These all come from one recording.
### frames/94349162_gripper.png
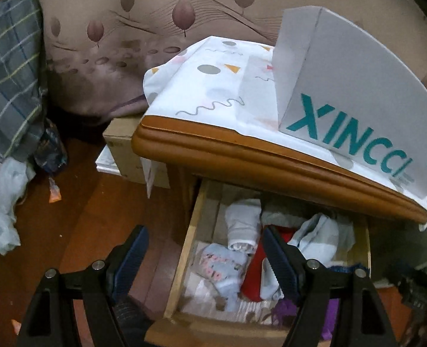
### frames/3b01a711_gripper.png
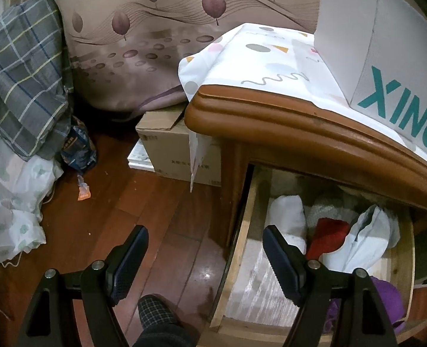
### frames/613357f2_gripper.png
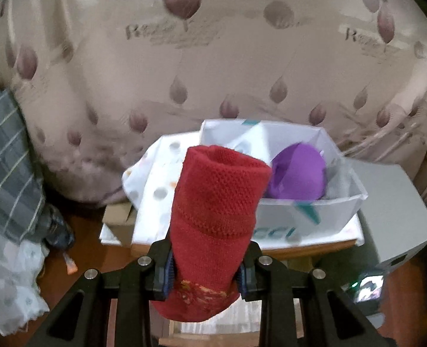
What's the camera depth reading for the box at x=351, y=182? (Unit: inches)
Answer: It's roughly 10.1 inches from the lens.
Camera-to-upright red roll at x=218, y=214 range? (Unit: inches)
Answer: About 2.6 inches from the camera.
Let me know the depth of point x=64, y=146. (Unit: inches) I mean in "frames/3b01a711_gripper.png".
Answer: That's 21.4 inches.
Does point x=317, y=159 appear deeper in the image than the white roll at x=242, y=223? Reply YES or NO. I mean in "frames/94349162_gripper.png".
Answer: NO
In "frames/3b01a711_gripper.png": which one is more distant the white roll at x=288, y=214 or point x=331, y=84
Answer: The white roll at x=288, y=214, it's more distant.
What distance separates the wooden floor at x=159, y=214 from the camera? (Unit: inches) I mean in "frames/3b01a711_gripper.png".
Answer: I'd say 22.9 inches.
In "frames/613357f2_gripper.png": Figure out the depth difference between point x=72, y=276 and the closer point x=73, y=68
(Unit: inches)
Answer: It's 9.3 inches deeper.
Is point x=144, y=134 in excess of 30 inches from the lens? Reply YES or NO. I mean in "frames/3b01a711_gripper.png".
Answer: NO
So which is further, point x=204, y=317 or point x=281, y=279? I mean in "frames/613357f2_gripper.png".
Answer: My answer is point x=204, y=317.
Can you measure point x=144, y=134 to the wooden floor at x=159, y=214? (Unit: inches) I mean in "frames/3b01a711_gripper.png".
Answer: The distance is about 10.5 inches.
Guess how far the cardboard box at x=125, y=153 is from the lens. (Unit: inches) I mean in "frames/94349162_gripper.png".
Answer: 20.2 inches, roughly.
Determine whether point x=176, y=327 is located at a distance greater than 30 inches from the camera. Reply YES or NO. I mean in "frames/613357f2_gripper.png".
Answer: NO
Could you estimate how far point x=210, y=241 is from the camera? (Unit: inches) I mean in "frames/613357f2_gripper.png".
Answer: It's about 2.7 inches away.
